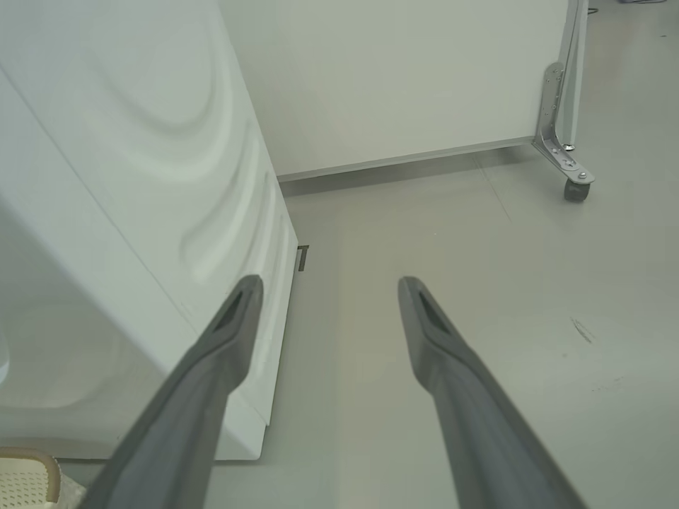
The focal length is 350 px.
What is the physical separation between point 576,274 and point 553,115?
1.206ft

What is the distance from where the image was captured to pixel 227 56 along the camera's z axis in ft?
1.500

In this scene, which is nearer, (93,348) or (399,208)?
(93,348)

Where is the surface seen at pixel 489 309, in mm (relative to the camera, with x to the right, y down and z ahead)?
(231, 85, 557)

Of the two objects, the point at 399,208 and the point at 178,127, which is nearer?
the point at 178,127

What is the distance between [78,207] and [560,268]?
65.3cm

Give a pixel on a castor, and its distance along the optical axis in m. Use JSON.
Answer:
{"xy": [575, 186], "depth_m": 0.689}

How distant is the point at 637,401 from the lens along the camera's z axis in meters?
0.423

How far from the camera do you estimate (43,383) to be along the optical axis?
0.283 meters

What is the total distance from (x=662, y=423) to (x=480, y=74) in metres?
0.616

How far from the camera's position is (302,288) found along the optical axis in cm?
66.0

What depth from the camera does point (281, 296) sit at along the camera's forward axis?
22.97 inches

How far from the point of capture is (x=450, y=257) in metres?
0.655

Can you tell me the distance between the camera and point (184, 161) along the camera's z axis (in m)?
0.324

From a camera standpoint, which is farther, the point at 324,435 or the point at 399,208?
the point at 399,208

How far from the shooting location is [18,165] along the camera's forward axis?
16.5 cm

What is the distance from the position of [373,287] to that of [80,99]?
1.660 ft

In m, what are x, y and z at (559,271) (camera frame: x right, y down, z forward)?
(0.356, 0.027, 0.590)
